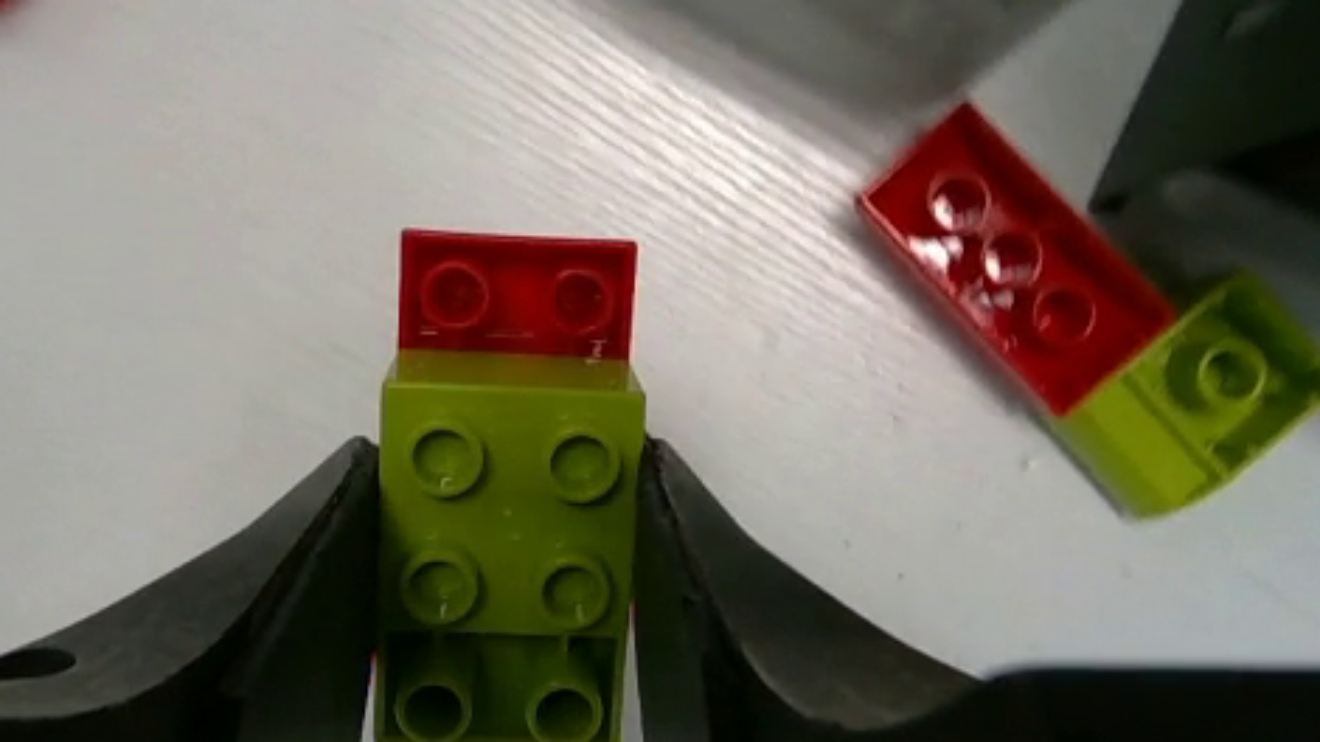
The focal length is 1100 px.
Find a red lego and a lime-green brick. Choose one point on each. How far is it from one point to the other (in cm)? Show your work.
Red lego: at (1009, 254), depth ≈ 23.3 cm
Lime-green brick: at (1214, 394), depth ≈ 22.7 cm
Gap across the image ≈ 5.0 cm
Depth gap = 23.3 - 22.7 = 0.6 cm
Straight-line distance = √(gap across the image² + depth gap²) = √(5.0² + 0.6²) = 5.0 cm
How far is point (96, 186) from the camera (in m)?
0.278
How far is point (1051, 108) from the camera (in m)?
0.251
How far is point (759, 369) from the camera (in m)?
0.258
